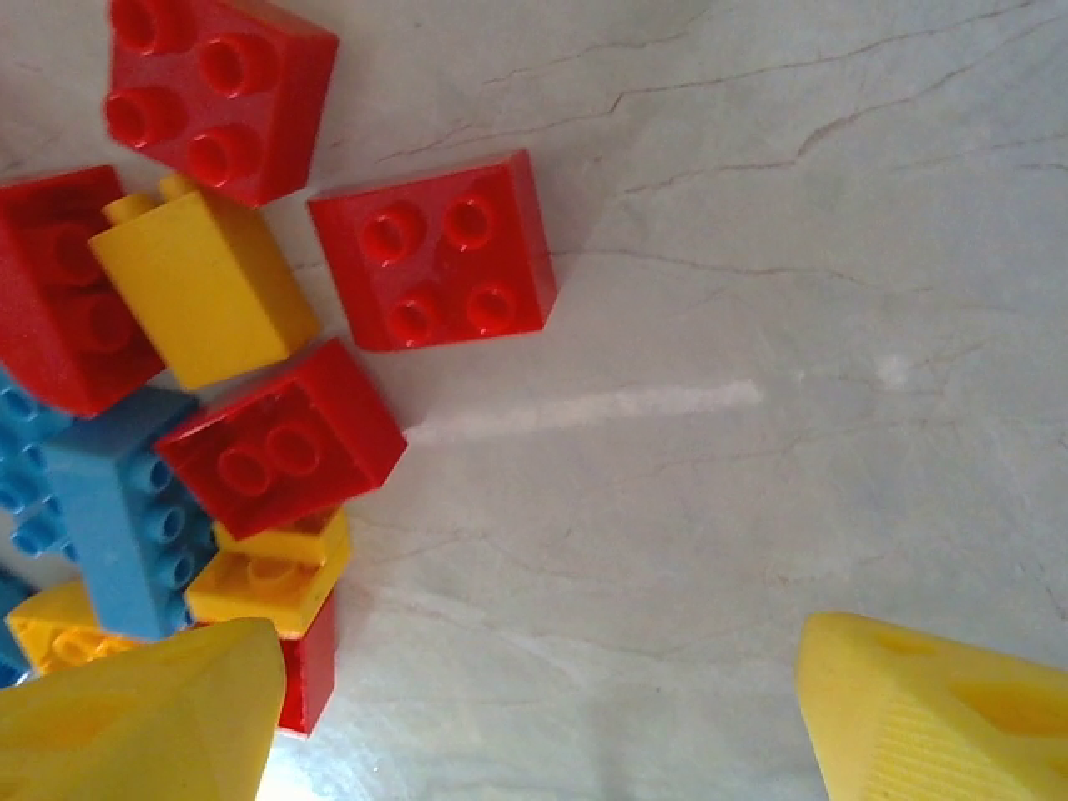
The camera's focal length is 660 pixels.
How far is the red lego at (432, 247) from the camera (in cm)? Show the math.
Physical size ≈ 3.1 cm
Endpoints: (418, 180), (453, 341)
Size in pixels = √((453 - 418)² + (341 - 180)²) = 165 px
Depth = focal length × physical size / size in pixels = 660 × 3.1 / 165 = 12.4 cm
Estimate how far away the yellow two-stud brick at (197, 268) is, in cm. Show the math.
Physical size ≈ 3.8 cm
Endpoints: (159, 204), (257, 367)
Size in pixels = √((257 - 159)² + (367 - 204)²) = 190 px
Depth = focal length × physical size / size in pixels = 660 × 3.8 / 190 = 13.2 cm
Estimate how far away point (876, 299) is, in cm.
12.9
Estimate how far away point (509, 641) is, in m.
0.198
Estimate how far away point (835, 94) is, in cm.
11.3
